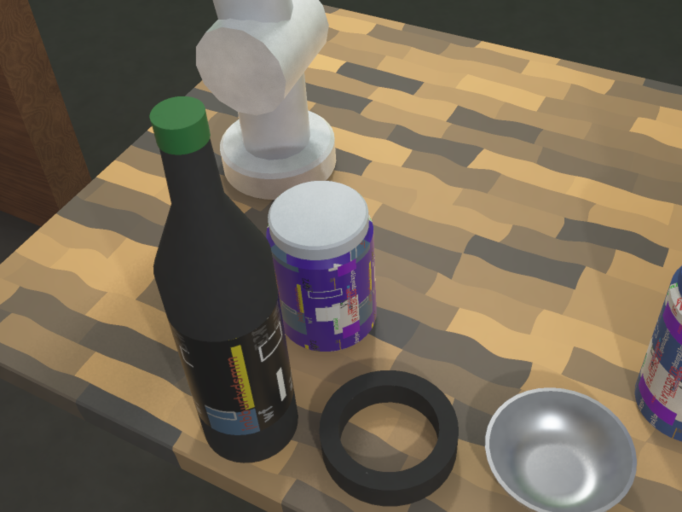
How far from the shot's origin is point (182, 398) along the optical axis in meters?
0.682

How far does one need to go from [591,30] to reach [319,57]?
1.503 m

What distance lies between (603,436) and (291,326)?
26.0cm

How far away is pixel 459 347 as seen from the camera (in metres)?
0.702

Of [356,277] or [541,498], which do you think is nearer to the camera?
[541,498]

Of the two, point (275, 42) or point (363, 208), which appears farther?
point (275, 42)

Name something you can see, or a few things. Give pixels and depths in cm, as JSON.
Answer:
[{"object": "bottle", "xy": [221, 297], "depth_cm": 50.2}, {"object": "bowl", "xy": [560, 452], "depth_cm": 62.4}, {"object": "jar", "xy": [323, 264], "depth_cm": 62.7}]

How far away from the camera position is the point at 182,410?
2.210 ft

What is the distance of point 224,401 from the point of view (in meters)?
0.577

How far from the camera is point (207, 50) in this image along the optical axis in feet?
2.445

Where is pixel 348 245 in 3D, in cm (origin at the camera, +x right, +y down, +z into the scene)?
(0.5, -0.8, 62.3)

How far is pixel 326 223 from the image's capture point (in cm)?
63.3

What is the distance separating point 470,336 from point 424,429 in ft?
0.333

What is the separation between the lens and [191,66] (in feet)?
7.455

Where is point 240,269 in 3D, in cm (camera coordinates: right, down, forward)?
(-6.1, 0.8, 50.2)

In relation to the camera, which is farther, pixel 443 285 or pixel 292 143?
pixel 292 143

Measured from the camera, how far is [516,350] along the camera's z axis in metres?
0.697

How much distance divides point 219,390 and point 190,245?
0.127 meters
